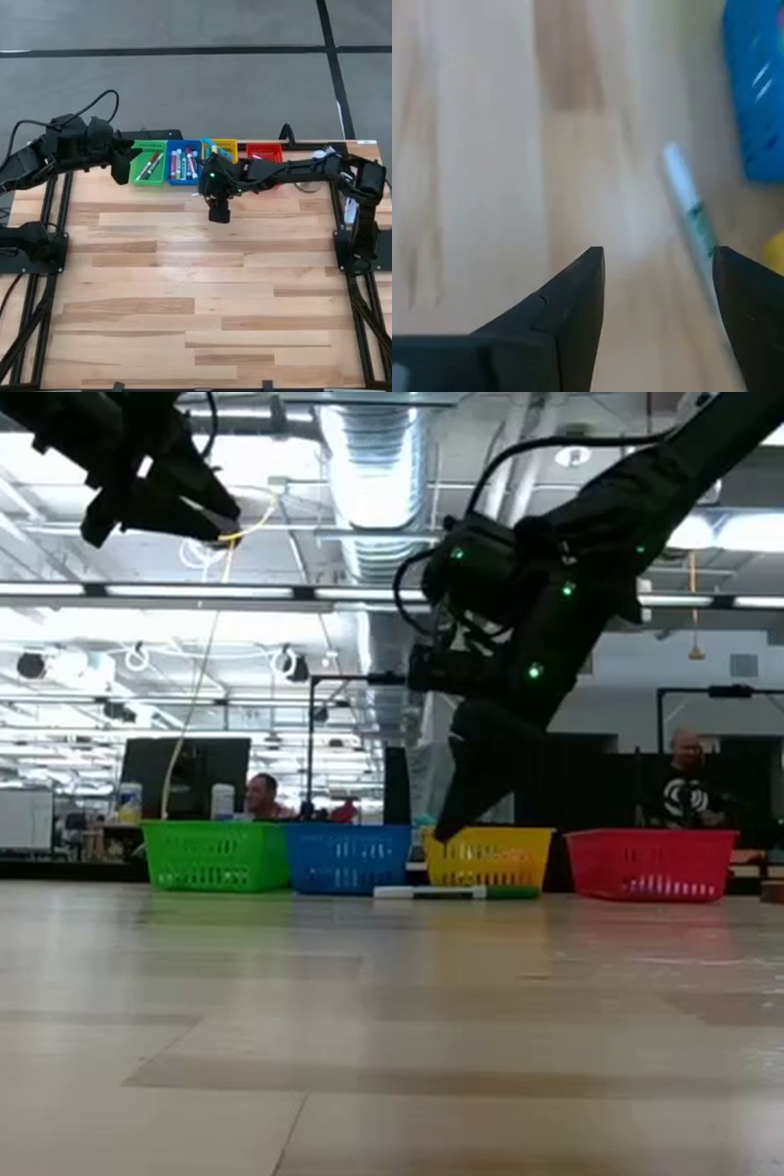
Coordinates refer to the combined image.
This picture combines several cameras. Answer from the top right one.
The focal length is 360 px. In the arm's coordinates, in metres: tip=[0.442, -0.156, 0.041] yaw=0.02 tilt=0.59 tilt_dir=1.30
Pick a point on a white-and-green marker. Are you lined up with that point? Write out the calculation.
White-and-green marker: at (687, 212)
Going straight down, the gripper lands at: (627, 262)
Offset right in the picture: about 0.027 m
Offset up in the picture: about 0.023 m
Picture right, in the arm's axes = (cos(yaw), sin(yaw)) = (cos(0.02), sin(0.02)) = (1.000, 0.020)
Picture up, in the arm's axes = (-sin(yaw), cos(yaw)) = (-0.020, 1.000)
Move = offset right * picture right + offset up * picture up = 0.027 * (1.000, 0.020) + 0.023 * (-0.020, 1.000) = (0.027, 0.024) m
New position = tip + move = (0.442, -0.156) + (0.027, 0.024) = (0.469, -0.132) m
Length of the move = sqrt(0.027^2 + 0.024^2) = 0.036 m
Lined up (within 0.02 m)? 0.036 >= 0.02, so no
